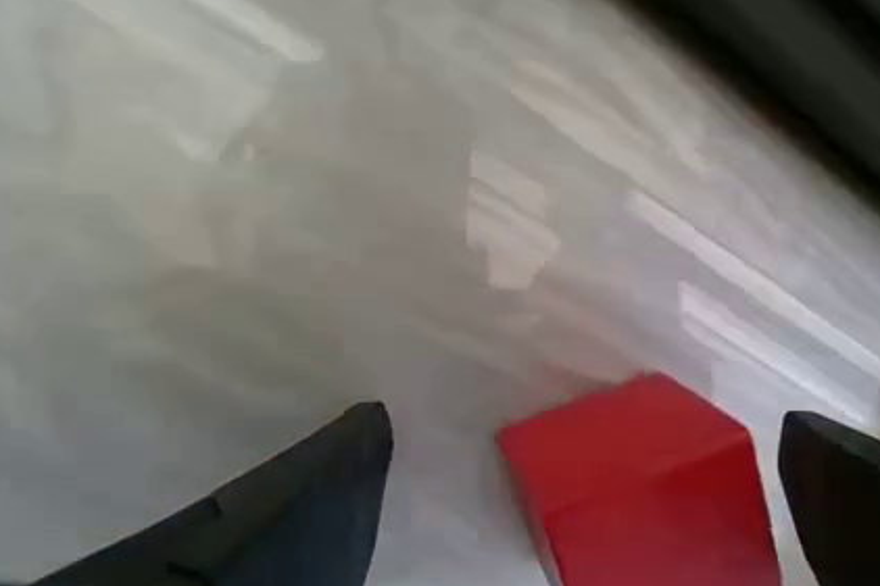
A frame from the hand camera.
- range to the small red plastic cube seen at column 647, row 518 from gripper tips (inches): 1.0
